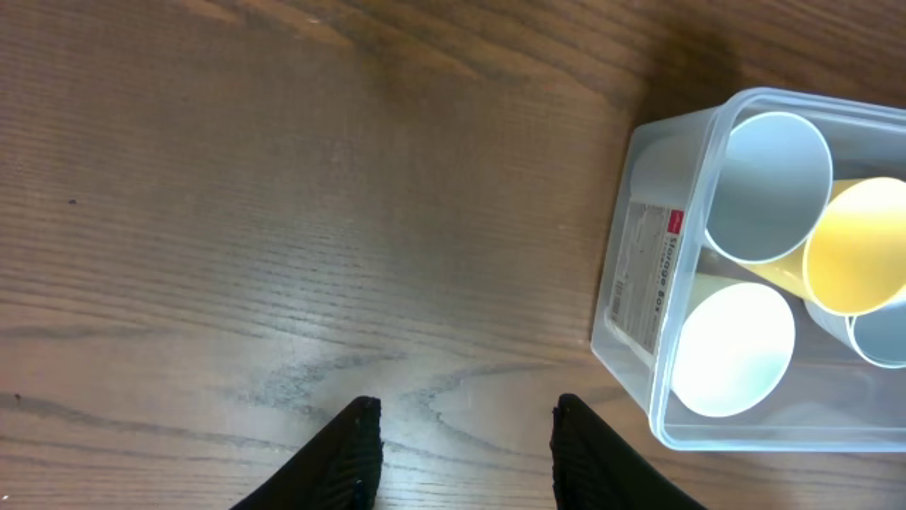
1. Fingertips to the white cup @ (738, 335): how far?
213 mm
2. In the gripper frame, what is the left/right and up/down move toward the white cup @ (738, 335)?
151 mm right; 74 mm down
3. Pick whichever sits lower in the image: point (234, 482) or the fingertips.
point (234, 482)
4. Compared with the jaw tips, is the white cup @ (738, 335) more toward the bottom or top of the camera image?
top
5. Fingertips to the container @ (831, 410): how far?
448 mm
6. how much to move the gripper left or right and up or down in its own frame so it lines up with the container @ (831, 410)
322 mm right; 218 mm down
